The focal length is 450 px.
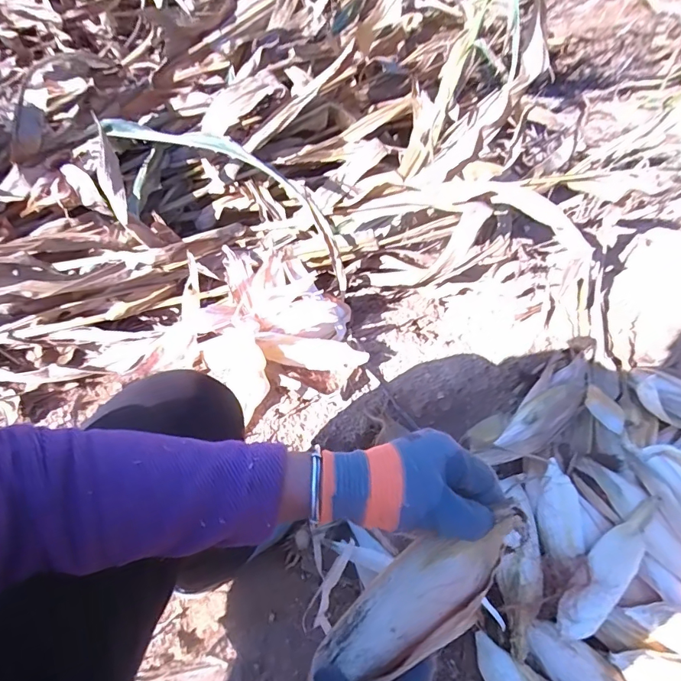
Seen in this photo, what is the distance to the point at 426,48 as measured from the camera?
52.96 inches

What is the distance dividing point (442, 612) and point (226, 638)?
504mm

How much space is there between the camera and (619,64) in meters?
1.77

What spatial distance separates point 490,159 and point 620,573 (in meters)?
1.04

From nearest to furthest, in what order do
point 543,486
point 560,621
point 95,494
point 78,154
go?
point 95,494 < point 560,621 < point 543,486 < point 78,154

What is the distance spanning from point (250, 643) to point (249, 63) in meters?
1.45

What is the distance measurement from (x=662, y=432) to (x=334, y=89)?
1.17 metres

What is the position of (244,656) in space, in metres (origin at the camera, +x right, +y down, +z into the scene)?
(-0.146, 0.477, 0.665)

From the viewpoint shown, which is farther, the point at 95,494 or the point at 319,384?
the point at 319,384

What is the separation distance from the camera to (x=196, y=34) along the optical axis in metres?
1.17

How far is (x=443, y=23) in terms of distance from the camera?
1478 millimetres

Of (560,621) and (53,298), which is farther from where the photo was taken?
(53,298)

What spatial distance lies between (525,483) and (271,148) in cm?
103.7

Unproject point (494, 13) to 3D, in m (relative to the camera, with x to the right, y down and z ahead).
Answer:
(0.415, -0.887, 1.241)

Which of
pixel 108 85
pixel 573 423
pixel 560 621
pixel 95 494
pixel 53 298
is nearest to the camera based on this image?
pixel 95 494

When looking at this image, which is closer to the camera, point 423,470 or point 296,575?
point 423,470

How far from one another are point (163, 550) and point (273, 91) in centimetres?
119.5

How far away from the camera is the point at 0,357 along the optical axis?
0.99m

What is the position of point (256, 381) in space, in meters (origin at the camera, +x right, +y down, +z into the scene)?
(-0.137, 0.067, 0.720)

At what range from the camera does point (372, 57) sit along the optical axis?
4.132ft

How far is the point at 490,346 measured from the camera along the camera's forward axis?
0.86 meters

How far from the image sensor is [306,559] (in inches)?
27.60

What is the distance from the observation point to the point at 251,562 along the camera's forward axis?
28.58 inches
